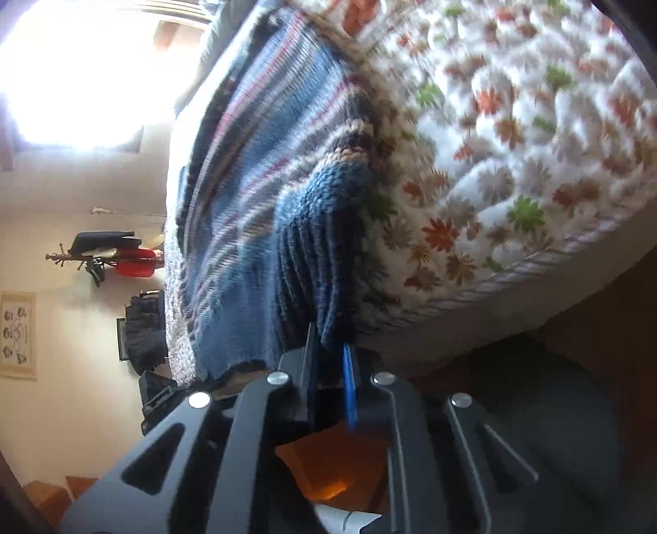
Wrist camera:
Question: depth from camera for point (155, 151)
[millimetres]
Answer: 1847 mm

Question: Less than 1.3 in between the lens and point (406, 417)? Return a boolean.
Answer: False

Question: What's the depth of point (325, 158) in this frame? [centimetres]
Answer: 11.9 cm

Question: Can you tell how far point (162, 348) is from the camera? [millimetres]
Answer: 1572 mm

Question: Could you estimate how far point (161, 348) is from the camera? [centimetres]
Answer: 156.1 cm

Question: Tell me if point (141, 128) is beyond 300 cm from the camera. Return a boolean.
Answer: False

